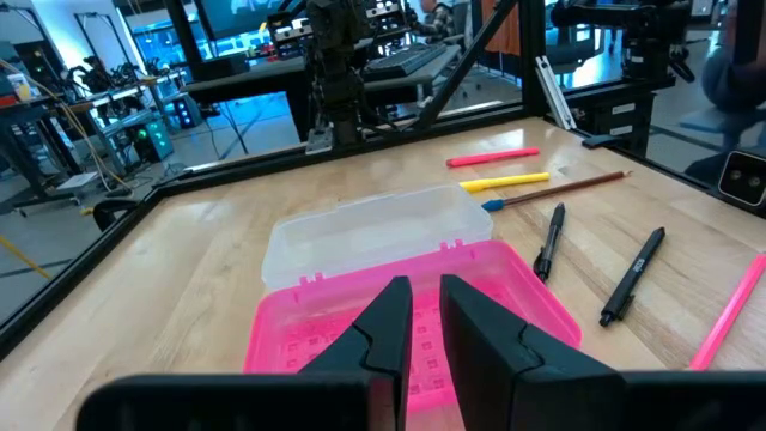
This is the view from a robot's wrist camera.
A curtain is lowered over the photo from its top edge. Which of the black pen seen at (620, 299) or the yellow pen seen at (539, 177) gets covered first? the yellow pen
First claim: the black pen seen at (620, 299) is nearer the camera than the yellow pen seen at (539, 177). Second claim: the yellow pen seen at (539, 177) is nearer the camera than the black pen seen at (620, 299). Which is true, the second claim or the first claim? the first claim
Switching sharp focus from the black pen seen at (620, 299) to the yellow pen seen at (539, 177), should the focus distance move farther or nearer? farther
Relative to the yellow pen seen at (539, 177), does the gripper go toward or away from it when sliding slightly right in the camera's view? toward
